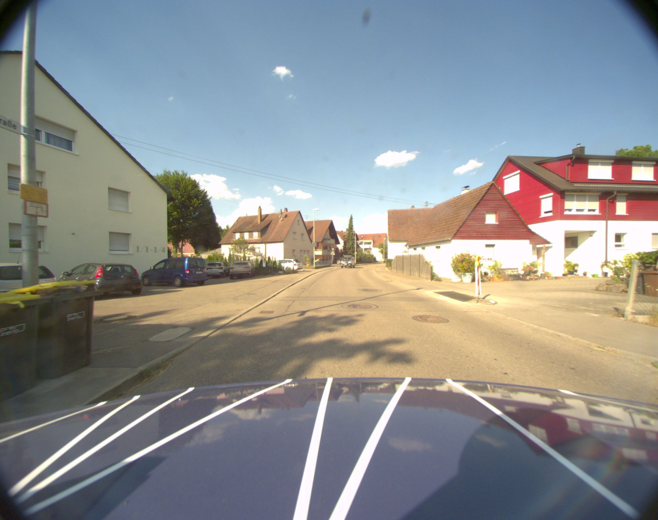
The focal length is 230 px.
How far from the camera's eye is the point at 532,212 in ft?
61.1

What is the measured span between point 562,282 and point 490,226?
252 inches

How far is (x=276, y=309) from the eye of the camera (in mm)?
7778

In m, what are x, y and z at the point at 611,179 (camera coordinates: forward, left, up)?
(17.23, -20.98, 6.16)

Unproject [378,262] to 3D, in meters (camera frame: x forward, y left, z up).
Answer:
(78.70, -16.46, 0.01)

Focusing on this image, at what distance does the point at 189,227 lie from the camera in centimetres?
4268

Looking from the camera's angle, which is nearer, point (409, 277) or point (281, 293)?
point (281, 293)

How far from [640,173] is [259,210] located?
4246cm

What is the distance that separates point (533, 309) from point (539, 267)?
39.0 feet

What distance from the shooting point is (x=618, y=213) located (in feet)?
56.4

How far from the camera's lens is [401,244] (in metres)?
35.9

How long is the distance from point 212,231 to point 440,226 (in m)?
47.0

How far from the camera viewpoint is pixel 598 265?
17017 millimetres

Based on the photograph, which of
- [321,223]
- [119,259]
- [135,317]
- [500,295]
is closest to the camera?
[135,317]

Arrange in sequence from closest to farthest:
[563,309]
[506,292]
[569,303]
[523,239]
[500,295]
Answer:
[563,309] → [569,303] → [500,295] → [506,292] → [523,239]

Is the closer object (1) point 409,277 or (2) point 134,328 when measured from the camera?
(2) point 134,328

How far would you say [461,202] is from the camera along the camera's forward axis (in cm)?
1948

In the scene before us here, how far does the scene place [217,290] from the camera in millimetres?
11821

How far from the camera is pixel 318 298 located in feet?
32.0

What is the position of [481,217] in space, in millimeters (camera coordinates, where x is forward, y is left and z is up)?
(16414, -10781, 3155)

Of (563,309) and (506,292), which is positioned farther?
(506,292)

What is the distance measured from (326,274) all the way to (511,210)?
1614 cm

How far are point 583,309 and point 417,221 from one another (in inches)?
1250
